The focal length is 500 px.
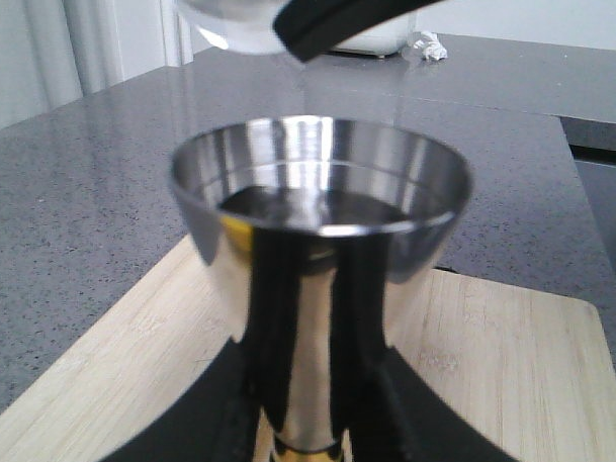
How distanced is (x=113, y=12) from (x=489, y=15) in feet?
2.949

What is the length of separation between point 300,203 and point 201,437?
4.6 cm

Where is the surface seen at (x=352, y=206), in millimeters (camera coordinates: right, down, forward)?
(9, -5, 97)

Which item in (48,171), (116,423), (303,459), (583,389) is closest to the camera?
(303,459)

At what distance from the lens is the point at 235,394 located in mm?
77

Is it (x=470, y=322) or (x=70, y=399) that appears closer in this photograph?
(x=70, y=399)

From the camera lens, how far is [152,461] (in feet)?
0.207

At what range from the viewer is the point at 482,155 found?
1.895 feet

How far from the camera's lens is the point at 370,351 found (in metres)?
0.077

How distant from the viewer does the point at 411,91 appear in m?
0.792

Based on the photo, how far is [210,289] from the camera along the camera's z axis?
31.4 cm

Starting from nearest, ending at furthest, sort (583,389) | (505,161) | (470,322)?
(583,389)
(470,322)
(505,161)

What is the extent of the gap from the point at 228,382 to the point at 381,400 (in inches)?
0.98

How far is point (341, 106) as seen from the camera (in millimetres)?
708

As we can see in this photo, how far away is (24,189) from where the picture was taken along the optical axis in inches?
17.67

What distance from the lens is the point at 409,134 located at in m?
0.089

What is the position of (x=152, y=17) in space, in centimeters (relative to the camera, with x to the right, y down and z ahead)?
(-24.9, -34.2, 79.4)

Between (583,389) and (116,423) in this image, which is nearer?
(116,423)

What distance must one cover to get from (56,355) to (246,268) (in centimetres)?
26.5

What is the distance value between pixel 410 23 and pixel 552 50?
411mm

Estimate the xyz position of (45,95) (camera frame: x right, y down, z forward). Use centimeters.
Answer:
(-32.7, -16.9, 62.2)

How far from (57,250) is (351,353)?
0.352 metres

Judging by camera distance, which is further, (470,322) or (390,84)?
(390,84)
